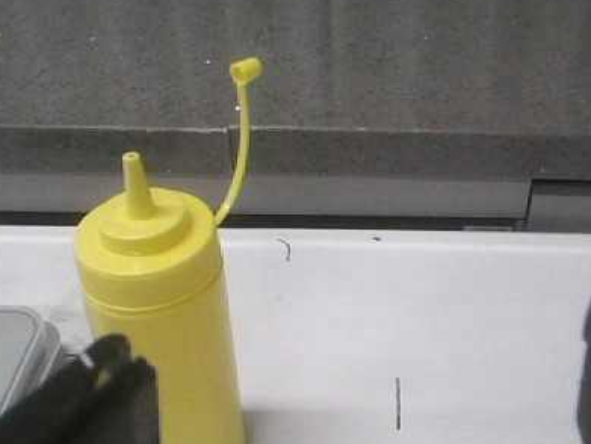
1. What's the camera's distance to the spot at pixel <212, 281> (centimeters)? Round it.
33
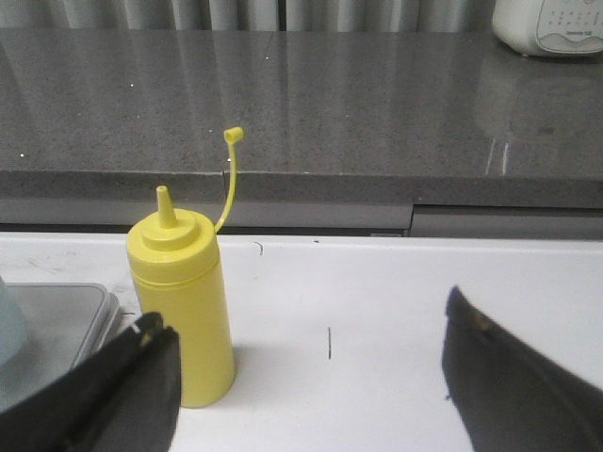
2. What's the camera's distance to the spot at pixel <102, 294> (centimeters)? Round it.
45
